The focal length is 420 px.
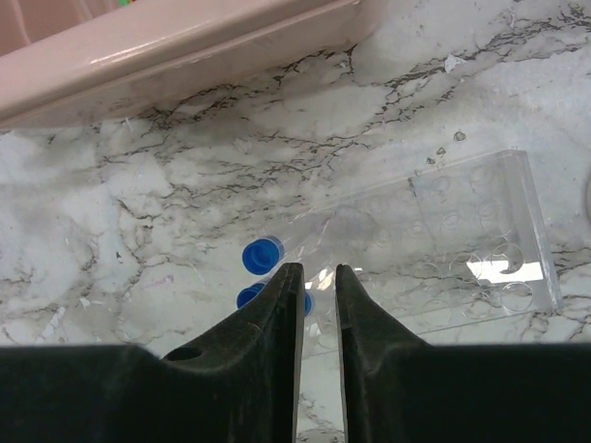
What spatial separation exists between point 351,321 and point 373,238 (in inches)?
5.84

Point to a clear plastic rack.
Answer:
[463, 236]

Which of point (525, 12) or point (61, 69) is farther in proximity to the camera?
point (525, 12)

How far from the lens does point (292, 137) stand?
237mm

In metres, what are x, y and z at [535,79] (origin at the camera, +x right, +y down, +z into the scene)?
(0.119, -0.071, 0.197)

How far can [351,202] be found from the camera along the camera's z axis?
234mm

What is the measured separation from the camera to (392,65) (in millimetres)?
215

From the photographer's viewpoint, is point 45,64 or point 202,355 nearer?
point 202,355

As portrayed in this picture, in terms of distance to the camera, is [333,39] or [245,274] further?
[245,274]

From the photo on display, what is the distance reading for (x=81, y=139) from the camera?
10.85 inches

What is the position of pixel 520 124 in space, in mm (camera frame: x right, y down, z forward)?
(114, -49, 202)

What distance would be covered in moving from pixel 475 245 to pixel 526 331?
0.06 meters

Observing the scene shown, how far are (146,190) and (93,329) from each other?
0.362 feet

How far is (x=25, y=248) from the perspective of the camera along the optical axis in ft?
1.00

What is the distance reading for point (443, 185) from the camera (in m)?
0.22

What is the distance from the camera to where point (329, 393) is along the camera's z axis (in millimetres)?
261

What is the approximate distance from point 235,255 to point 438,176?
0.423 ft

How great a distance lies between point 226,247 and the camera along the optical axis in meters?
0.26
